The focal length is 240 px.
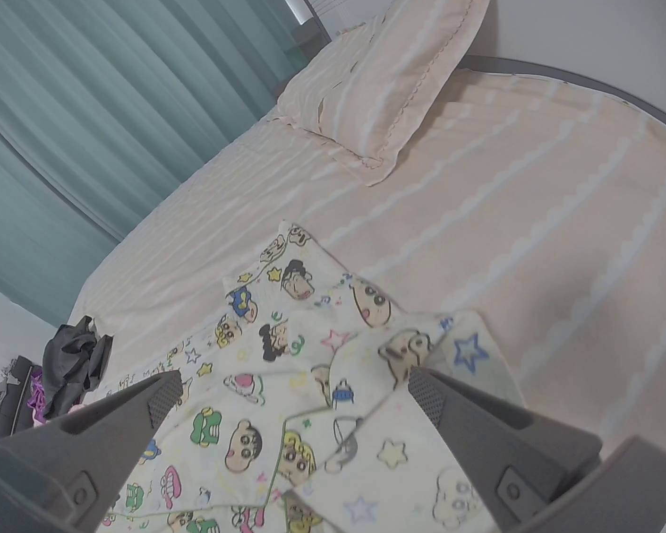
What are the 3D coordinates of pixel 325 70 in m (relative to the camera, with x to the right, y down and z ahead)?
(0.000, -0.526, 0.548)

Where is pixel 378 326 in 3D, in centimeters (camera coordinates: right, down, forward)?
(3.9, 5.0, 20.6)

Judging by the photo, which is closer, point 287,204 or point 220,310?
point 220,310

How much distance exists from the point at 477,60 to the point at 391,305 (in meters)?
0.545

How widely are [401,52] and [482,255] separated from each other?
0.341 meters

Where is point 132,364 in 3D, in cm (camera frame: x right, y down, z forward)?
(-37.7, 19.8, 35.3)

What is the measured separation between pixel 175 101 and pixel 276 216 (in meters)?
1.228

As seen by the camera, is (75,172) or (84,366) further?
(75,172)

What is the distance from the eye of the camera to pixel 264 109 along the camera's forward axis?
1241mm

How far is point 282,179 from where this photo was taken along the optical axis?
1.549 ft

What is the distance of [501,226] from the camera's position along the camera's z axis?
0.739 feet

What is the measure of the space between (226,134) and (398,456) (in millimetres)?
1536

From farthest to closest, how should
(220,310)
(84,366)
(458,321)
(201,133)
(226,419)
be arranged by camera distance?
(201,133) > (84,366) > (220,310) > (226,419) > (458,321)

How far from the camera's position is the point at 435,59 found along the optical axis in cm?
31.0

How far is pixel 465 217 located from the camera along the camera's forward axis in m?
0.250

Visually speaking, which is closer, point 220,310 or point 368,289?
point 368,289

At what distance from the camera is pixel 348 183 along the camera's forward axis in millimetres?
369

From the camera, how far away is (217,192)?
63.9cm

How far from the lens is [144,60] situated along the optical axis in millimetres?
754

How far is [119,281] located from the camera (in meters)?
0.671

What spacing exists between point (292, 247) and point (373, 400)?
20.6cm

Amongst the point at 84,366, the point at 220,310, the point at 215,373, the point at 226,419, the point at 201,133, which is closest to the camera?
the point at 226,419

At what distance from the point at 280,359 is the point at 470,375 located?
168 millimetres
